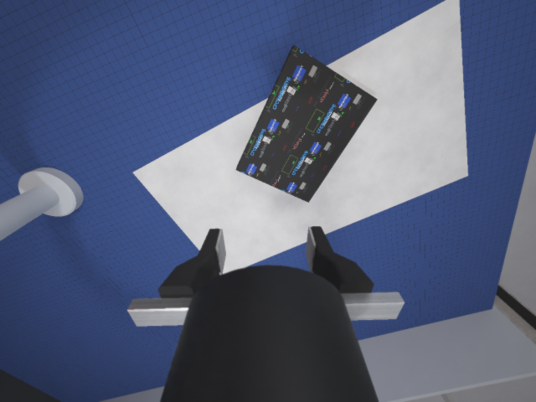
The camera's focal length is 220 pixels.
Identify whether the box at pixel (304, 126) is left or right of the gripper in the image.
Right.
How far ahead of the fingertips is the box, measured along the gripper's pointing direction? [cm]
25.6 cm.
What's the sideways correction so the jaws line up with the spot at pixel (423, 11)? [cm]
22.5 cm to the right.
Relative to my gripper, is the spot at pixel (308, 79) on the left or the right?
Right.
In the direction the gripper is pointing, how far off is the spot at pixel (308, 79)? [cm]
26.0 cm.
